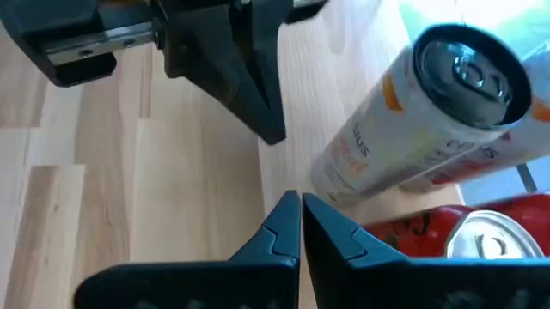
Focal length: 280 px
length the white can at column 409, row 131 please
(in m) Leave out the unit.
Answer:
0.124
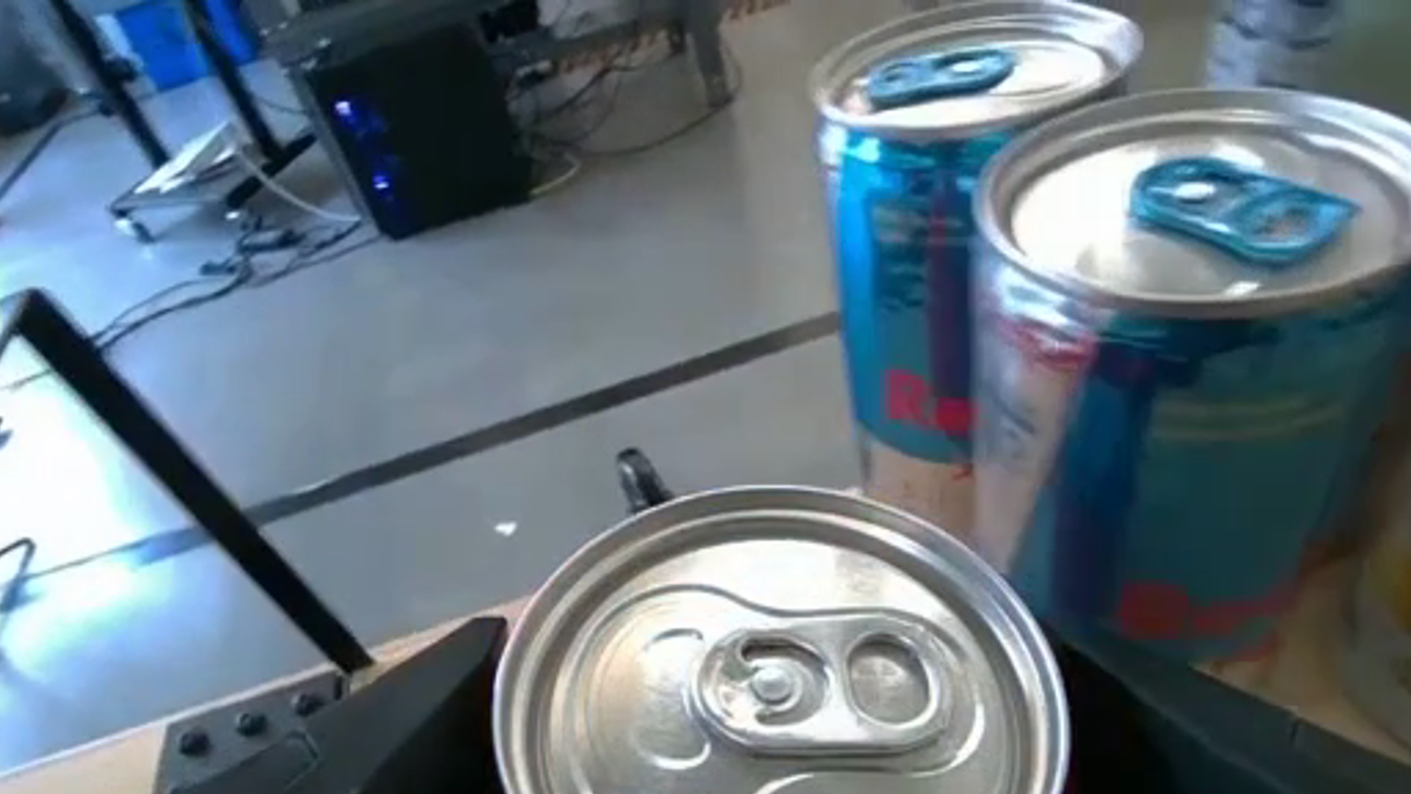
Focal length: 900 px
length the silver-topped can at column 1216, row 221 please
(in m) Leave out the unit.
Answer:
0.081
